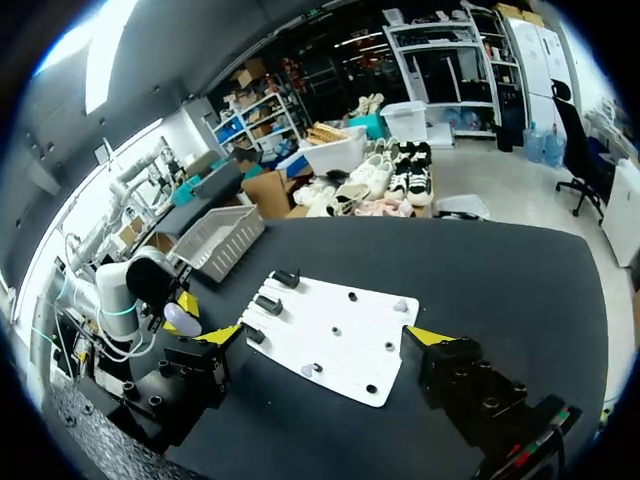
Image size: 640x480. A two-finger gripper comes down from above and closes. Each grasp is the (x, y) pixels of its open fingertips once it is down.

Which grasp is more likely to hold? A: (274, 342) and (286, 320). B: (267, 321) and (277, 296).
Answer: B

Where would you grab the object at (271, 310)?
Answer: [[264, 321], [279, 295]]

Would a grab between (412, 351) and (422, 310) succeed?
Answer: No

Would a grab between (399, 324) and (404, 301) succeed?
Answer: Yes

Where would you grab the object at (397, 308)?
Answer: [[401, 328], [402, 298]]

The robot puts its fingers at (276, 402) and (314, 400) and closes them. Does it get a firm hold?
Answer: No

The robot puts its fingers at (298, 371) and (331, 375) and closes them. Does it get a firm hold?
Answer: Yes

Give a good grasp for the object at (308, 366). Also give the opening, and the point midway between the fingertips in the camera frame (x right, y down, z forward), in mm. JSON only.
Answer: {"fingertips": [[301, 378], [327, 368]], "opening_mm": 40, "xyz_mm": [-13, 163, 246]}

